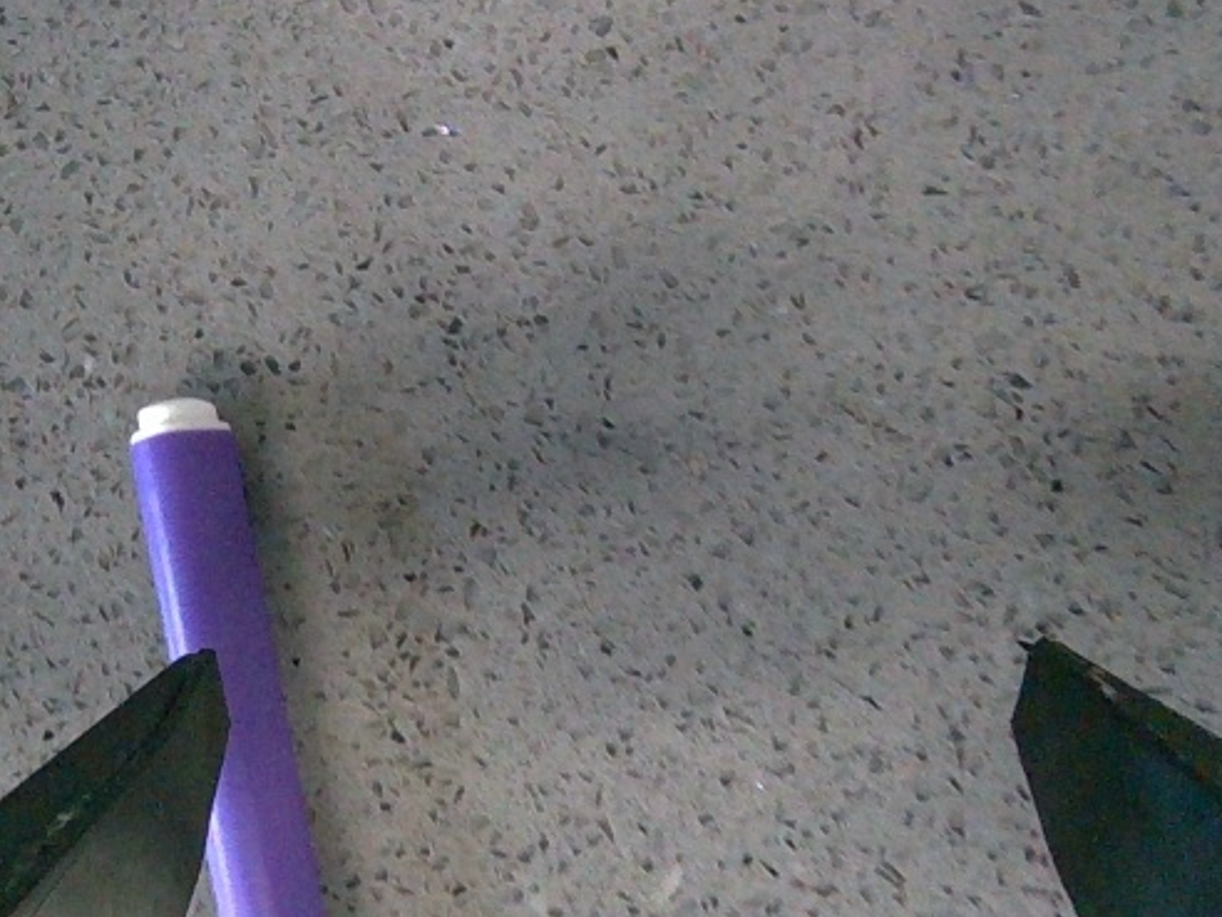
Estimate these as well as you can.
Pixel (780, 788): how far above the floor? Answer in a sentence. Measured up from the floor, pixel (780, 788) is at 0.0 cm.
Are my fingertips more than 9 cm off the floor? No
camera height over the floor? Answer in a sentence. The camera is 15.3 cm above the floor.
